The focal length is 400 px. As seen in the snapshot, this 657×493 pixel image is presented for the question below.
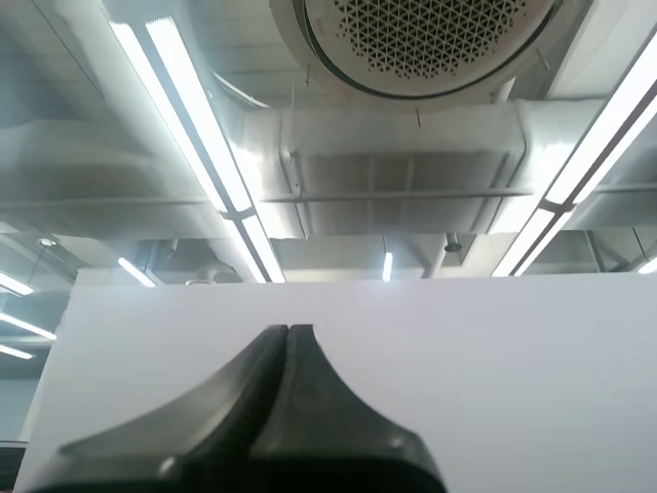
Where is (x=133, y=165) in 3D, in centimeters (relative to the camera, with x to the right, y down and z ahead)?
(-114.4, -45.0, 224.7)

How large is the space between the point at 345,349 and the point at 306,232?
7.356ft

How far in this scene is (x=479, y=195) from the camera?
91.63 inches

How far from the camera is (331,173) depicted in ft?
7.460

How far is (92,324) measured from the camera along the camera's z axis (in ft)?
2.084

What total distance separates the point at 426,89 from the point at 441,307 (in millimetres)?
1194

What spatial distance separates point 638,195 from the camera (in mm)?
2267

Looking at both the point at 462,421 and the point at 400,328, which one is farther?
the point at 400,328

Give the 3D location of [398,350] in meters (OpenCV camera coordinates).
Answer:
(0.091, 0.153, 0.579)

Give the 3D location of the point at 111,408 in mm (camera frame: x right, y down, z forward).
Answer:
(-325, 236, 572)

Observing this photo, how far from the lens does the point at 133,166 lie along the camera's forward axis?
7.405 ft

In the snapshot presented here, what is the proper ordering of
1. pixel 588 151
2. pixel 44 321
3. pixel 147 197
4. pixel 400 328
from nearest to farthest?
pixel 400 328 → pixel 588 151 → pixel 147 197 → pixel 44 321

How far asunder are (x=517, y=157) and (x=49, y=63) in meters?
3.142

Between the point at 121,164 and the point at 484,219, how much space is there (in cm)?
219.9

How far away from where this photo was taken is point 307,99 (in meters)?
2.695

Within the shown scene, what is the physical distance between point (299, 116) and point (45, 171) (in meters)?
1.532

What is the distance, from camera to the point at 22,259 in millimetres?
3985

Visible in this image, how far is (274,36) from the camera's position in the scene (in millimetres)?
2455

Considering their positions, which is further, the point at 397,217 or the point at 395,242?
the point at 395,242

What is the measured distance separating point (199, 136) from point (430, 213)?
143.9 centimetres

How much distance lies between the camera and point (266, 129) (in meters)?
2.212

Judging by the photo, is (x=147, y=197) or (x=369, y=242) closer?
(x=147, y=197)

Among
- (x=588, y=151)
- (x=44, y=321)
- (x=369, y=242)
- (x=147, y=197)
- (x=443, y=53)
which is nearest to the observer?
(x=443, y=53)
